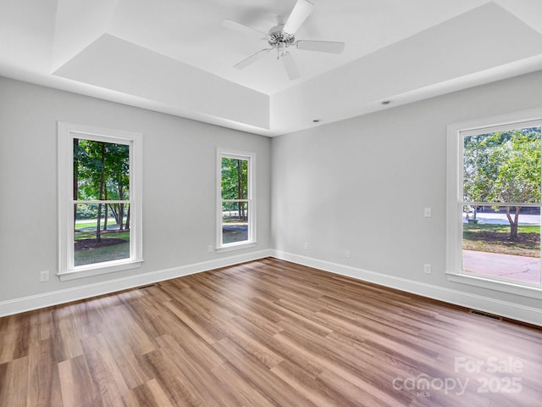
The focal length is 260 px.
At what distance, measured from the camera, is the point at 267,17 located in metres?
2.60

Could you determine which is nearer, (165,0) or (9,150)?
(165,0)

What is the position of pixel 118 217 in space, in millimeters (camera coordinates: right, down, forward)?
(-2186, 200, 3684)

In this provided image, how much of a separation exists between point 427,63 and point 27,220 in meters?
4.90

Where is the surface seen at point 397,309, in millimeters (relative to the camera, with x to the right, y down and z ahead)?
(1455, 1222, 2961)

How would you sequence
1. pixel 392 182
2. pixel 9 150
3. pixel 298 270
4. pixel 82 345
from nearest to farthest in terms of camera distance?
pixel 82 345 → pixel 9 150 → pixel 392 182 → pixel 298 270

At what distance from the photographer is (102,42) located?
9.52ft

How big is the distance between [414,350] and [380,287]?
1587 millimetres

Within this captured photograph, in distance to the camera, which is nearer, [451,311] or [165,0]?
[165,0]

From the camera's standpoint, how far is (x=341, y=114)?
4051mm

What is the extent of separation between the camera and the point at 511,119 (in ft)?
9.05

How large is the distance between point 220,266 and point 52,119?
3.22m

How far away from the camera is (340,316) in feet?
9.19

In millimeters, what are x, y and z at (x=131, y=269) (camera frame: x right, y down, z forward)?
(-2021, 952, 3736)

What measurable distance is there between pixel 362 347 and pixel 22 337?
10.1 feet

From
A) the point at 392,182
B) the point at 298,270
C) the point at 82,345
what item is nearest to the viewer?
the point at 82,345

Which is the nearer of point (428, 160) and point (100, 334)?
point (100, 334)

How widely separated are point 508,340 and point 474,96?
258cm

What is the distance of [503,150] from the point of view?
2889mm

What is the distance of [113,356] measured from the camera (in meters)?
2.10

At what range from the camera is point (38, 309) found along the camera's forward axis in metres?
2.97

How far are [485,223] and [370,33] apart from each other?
2.55 m

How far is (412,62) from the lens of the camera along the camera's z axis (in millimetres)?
3004
